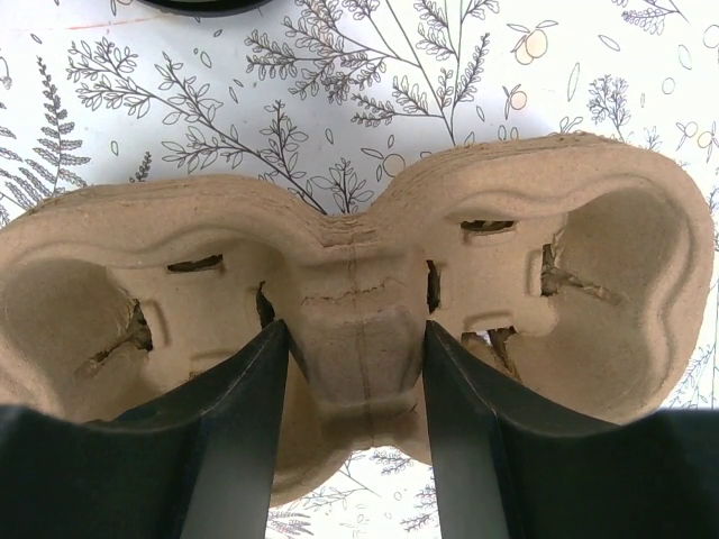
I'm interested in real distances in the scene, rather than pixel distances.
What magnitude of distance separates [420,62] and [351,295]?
0.097 metres

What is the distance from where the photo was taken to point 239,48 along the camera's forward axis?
0.153m

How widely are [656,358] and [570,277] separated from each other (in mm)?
39

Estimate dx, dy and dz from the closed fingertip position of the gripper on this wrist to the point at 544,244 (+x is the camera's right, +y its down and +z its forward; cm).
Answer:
(6.9, -3.0, 1.2)

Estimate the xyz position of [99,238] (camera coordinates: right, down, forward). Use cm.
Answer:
(-6.5, -0.9, 10.8)

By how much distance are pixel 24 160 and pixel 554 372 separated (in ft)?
0.687

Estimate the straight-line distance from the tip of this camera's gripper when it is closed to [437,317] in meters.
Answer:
0.031

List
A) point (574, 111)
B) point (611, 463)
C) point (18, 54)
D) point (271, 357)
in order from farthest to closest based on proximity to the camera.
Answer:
point (574, 111), point (18, 54), point (271, 357), point (611, 463)

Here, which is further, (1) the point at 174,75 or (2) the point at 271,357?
(1) the point at 174,75

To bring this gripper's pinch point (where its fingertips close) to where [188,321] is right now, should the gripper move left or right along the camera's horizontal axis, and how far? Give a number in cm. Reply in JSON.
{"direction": "left", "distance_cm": 5.9}

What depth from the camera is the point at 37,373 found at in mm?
121

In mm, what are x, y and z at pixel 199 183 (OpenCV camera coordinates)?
(-44, -25, 119)

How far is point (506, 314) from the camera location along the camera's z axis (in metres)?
0.169

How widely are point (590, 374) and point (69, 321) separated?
17.4 cm

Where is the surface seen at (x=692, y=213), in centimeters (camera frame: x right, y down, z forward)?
(9.4, -1.7, 12.3)

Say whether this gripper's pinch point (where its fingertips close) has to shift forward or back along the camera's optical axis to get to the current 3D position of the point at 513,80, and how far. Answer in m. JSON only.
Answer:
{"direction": "forward", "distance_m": 0.020}

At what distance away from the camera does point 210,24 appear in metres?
0.150

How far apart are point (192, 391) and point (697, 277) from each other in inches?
5.59

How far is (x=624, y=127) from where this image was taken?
182 millimetres

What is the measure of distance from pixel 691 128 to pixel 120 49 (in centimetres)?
22.6

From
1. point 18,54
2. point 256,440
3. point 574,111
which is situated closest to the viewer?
point 256,440

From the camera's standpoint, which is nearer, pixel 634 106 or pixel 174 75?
pixel 174 75

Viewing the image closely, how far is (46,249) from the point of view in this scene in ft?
0.356

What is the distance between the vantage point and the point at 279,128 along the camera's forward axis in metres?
0.165

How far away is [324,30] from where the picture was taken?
0.155 meters

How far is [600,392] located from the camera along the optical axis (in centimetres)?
15.4
